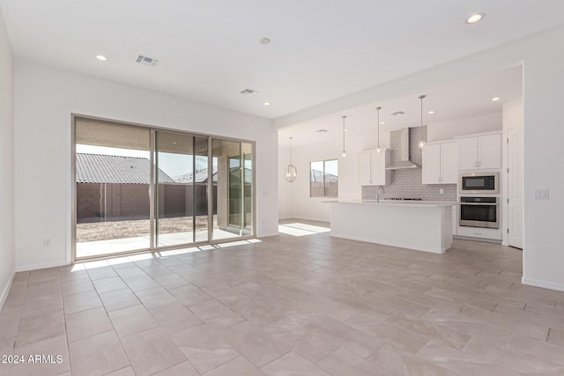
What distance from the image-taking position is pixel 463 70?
12.1ft

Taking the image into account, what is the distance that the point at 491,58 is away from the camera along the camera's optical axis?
3467mm

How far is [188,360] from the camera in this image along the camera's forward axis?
180 centimetres

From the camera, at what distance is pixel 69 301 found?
9.14 ft

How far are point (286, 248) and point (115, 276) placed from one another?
2.89 meters

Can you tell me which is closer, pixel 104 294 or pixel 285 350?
pixel 285 350

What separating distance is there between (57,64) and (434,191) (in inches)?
321

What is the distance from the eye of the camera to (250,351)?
1904mm

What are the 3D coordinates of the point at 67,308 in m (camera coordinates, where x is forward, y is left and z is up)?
(2.62, 2.10, -1.18)

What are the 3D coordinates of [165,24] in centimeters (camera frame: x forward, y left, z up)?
(296, 129, 180)

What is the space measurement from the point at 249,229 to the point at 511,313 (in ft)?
16.4

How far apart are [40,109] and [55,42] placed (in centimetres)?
113

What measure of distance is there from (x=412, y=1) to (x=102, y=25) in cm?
327

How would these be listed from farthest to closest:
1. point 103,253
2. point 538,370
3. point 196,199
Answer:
point 196,199, point 103,253, point 538,370

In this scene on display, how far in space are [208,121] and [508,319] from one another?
5.54m

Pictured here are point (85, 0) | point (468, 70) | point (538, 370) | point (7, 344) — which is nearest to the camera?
point (538, 370)

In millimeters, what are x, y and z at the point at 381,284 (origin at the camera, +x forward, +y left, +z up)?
(3248, -1198, -1171)

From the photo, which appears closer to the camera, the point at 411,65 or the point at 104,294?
the point at 104,294

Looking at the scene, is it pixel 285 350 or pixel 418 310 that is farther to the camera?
pixel 418 310

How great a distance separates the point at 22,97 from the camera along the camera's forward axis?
379cm

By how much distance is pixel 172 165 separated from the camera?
528 cm

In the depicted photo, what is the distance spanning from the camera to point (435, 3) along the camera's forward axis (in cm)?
264

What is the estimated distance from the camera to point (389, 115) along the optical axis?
20.9 ft
